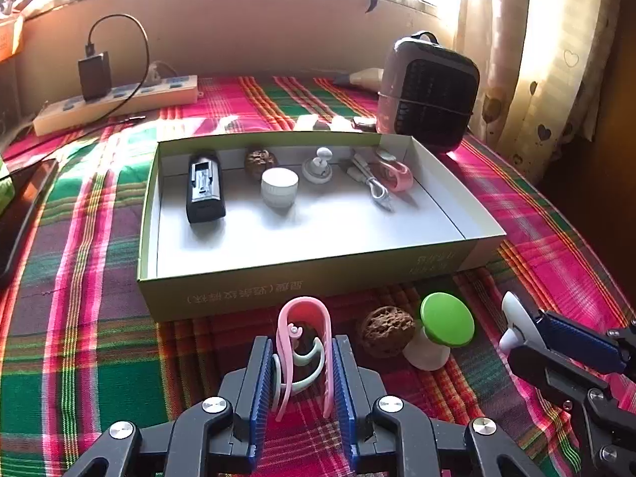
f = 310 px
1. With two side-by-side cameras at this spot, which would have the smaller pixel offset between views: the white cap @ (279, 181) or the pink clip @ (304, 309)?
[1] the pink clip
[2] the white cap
2
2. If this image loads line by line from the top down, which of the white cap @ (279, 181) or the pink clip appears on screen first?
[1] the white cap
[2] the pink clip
1
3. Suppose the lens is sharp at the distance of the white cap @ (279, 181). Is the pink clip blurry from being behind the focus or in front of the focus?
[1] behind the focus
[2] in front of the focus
2
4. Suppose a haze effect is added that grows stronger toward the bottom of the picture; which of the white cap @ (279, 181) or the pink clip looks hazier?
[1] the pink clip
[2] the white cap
1
